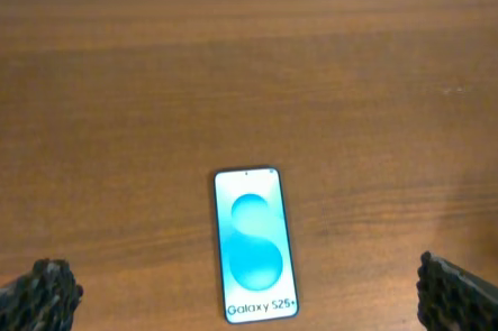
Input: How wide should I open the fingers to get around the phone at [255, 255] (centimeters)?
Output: 7.5 cm
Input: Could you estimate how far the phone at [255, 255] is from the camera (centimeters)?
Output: 39.1 cm
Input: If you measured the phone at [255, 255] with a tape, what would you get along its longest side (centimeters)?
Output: 16.1 cm
